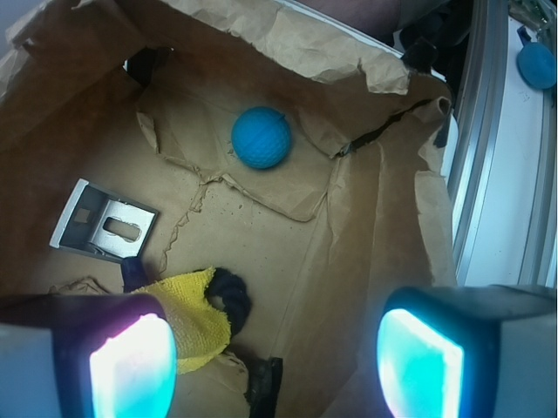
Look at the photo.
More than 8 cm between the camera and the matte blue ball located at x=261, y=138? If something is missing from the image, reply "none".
Yep
